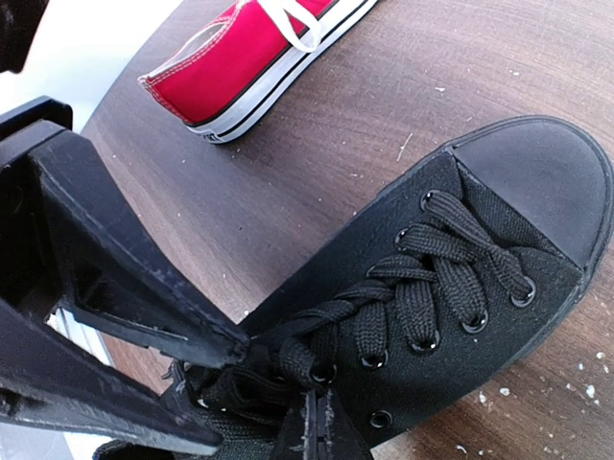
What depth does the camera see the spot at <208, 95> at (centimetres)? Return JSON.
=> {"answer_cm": 18.9}
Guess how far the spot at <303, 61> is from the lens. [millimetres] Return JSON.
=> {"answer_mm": 210}
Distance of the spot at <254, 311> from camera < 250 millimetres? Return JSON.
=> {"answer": true}
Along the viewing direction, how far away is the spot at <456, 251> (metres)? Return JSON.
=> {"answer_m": 0.092}
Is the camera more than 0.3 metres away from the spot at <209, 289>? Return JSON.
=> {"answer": false}
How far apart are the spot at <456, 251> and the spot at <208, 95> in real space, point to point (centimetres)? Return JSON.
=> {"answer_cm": 17.3}
